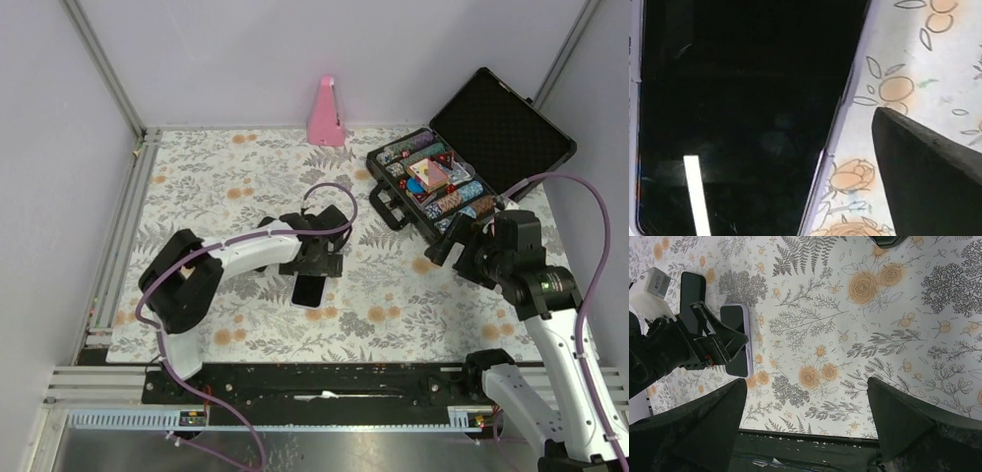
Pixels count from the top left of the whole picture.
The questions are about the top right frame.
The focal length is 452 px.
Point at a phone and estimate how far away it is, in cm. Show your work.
Location: (749, 57)
Opposite edges: (639, 59), (844, 91)
Apparent span = √((844 - 639)² + (91 - 59)²) = 207 px
Physical span ≈ 7.0 cm
Distance from the camera = focal length × physical span / apparent span = 452 × 7.0 / 207 = 15.3 cm
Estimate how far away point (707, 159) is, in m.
0.169
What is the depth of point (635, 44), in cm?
14.8
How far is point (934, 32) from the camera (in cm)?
15.7
